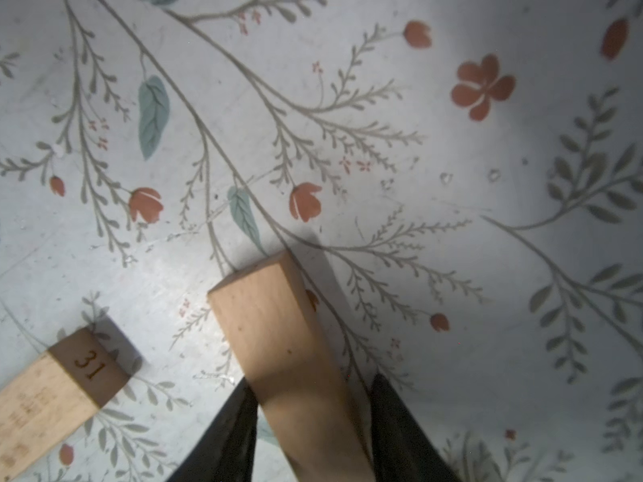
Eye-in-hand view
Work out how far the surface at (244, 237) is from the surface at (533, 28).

10.2 cm

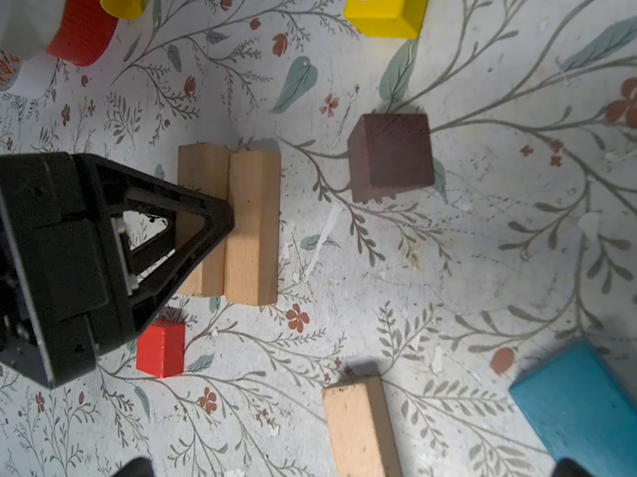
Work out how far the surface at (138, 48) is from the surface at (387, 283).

25.2 cm

